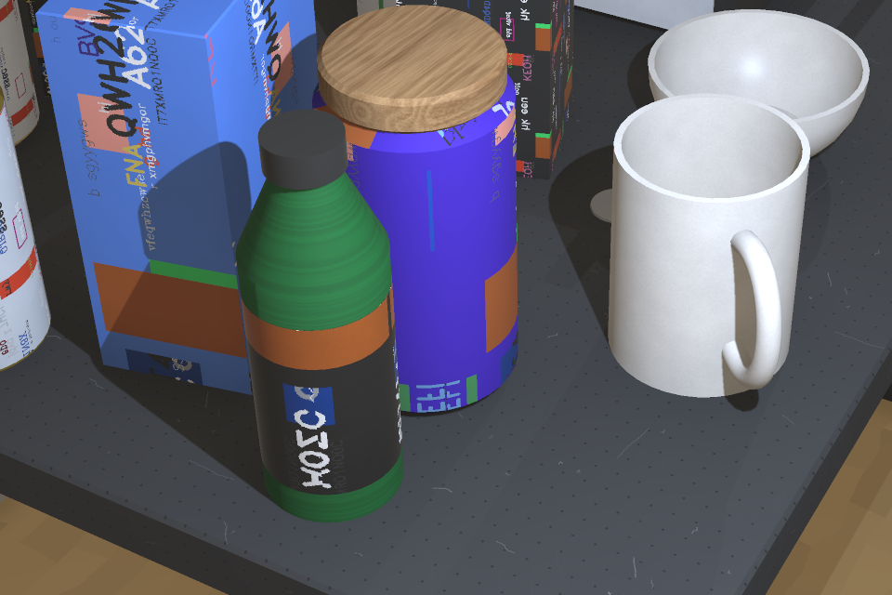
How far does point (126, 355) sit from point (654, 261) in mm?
226

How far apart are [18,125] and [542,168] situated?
0.260m

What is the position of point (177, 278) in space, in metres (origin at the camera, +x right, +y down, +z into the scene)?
(-0.107, -0.008, 0.743)

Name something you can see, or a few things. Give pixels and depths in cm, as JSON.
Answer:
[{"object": "jar", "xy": [435, 188], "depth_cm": 68.3}, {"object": "mug", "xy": [705, 244], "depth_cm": 71.4}]

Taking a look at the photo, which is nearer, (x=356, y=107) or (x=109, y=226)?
(x=356, y=107)

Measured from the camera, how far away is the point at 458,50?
689 millimetres

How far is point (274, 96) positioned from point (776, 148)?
0.670ft

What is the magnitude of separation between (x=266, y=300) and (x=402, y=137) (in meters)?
0.079

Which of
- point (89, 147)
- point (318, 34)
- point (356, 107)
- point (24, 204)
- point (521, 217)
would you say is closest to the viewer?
point (356, 107)

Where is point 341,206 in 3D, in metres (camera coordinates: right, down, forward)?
(-0.036, -0.031, 0.641)

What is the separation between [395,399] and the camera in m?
0.700

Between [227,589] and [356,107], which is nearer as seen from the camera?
[356,107]

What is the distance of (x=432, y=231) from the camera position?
69.6 centimetres

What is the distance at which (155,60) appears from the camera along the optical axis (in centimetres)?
67.8

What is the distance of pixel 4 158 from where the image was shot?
2.425 feet

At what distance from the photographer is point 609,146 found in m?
0.908

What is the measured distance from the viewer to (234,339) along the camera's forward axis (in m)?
0.754

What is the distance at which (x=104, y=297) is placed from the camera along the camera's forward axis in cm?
76.4
